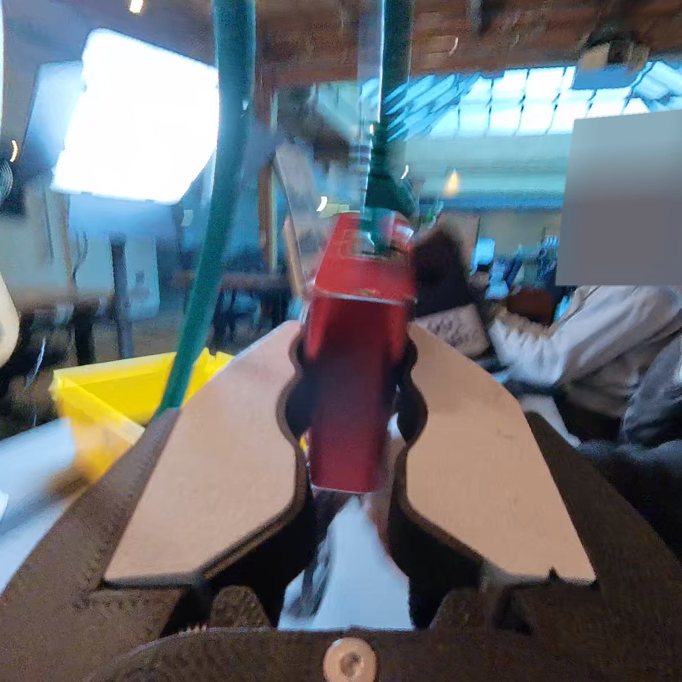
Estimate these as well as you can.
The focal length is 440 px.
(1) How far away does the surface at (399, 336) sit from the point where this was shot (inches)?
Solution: 4.2 in
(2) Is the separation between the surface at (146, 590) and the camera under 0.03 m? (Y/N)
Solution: N
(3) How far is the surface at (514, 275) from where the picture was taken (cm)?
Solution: 470.0 cm
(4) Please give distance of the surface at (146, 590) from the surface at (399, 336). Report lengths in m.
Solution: 0.070 m
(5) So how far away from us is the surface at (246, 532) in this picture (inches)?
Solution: 2.7 in
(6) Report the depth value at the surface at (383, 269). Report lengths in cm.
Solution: 10.8 cm
